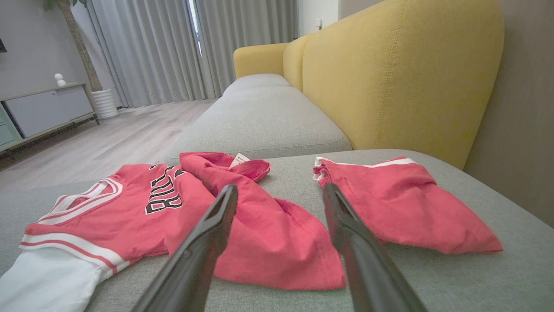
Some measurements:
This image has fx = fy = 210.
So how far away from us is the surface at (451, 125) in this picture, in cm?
54 centimetres.
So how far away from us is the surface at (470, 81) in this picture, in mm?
484 millimetres.
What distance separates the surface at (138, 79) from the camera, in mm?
3259 millimetres.
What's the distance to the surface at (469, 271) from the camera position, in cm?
19 centimetres.
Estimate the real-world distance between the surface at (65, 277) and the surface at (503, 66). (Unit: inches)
35 inches.
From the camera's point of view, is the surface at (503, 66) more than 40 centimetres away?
Yep.
